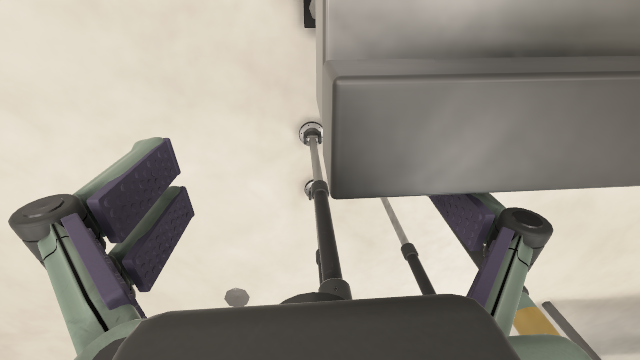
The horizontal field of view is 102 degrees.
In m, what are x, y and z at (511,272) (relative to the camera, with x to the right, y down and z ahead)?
(0.053, 0.026, 0.072)

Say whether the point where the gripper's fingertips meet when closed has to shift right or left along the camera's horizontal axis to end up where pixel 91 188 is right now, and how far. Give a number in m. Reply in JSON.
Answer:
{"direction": "left", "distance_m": 0.065}

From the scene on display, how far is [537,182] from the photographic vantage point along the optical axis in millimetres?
78

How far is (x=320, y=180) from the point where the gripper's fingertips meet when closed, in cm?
53.9

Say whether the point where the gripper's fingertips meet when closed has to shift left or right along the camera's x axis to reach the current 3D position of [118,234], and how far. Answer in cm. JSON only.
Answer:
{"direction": "left", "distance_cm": 5.8}

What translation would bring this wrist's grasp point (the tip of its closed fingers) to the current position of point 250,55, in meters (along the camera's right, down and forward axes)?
(-0.217, -0.399, 0.710)

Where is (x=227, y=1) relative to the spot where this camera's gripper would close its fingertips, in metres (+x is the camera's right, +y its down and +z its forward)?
(-0.264, -0.520, 0.631)

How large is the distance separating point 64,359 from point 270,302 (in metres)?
1.453

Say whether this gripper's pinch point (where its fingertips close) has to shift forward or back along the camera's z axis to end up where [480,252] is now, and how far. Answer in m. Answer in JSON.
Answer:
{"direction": "forward", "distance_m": 0.345}

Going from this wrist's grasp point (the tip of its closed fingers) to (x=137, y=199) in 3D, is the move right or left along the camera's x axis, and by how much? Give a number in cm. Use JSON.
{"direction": "left", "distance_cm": 5.9}

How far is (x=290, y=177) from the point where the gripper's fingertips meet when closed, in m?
0.969

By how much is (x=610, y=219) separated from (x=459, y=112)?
198.8cm

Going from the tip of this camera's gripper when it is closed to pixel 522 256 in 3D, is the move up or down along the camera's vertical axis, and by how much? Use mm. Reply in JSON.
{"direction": "down", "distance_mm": 26}

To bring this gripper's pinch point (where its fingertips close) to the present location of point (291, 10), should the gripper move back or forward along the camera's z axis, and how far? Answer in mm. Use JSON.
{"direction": "forward", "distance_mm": 654}

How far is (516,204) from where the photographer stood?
1264mm

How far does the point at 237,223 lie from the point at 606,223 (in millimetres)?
1904

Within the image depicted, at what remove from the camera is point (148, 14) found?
0.767 meters

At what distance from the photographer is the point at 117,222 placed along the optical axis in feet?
0.276

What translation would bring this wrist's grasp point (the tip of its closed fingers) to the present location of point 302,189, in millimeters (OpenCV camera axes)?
(-69, 44, 998)

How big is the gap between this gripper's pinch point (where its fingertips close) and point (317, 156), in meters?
0.679
